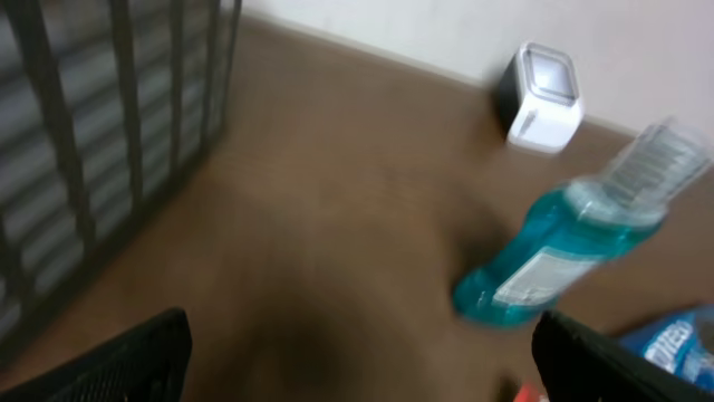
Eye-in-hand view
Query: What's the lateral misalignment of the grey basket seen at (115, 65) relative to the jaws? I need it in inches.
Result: Left 3.8 in
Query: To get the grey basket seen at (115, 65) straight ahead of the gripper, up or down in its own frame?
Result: Up
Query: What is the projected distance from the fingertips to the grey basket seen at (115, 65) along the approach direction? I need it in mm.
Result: Around 83 mm
